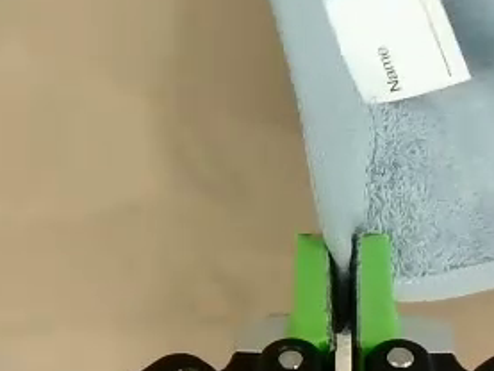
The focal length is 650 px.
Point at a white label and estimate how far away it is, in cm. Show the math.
Location: (398, 41)
Edge pixels: (343, 57), (449, 20)
Apparent span = √((449 - 343)² + (57 - 20)²) = 112 px
Real span ≈ 3.3 cm
Distance = focal length × real span / apparent span = 650 × 3.3 / 112 = 19.2 cm
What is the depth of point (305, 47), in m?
0.170
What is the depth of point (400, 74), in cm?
18.2
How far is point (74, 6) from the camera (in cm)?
18.0
